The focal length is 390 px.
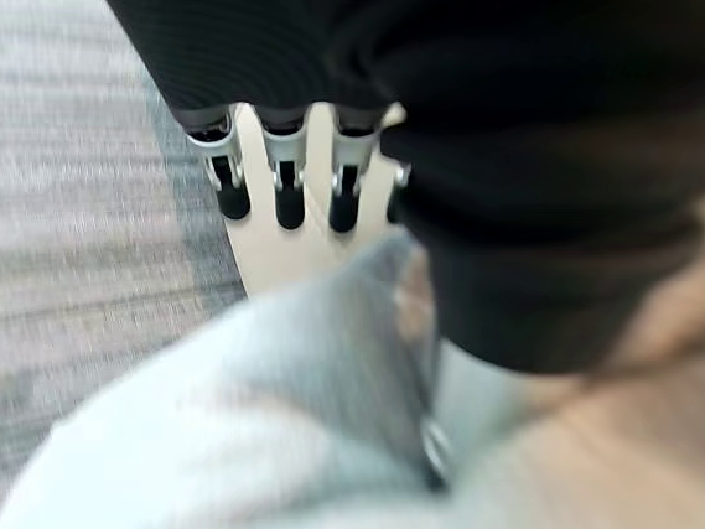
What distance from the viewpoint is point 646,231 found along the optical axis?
54 millimetres

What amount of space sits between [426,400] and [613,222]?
69 millimetres

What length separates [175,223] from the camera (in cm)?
38.8

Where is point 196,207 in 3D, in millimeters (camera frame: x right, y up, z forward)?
(-161, 58, 404)

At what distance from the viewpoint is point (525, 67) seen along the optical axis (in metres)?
0.05

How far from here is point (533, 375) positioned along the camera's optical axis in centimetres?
7.5

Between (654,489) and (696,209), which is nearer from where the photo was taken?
(696,209)

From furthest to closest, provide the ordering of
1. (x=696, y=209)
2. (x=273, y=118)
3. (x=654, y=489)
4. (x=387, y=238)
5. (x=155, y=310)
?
(x=155, y=310)
(x=387, y=238)
(x=273, y=118)
(x=654, y=489)
(x=696, y=209)

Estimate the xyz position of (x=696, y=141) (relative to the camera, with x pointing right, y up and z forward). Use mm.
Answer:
(41, 15, 48)

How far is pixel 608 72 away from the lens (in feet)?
0.15

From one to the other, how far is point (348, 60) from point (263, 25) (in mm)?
15

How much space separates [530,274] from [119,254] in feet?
1.25

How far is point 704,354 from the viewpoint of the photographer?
0.07 metres

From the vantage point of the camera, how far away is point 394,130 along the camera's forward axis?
65 millimetres

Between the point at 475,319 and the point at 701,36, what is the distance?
4.7cm

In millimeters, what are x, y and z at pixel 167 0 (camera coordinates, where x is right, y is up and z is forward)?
(-30, 42, 64)

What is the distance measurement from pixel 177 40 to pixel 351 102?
36 millimetres

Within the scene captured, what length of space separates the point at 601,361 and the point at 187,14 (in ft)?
0.32

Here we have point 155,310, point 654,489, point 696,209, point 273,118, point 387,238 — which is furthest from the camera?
point 155,310

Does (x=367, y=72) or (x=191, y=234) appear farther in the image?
(x=191, y=234)

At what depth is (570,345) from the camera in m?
0.07

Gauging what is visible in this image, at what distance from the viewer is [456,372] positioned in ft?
0.36

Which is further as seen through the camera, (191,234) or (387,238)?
(191,234)
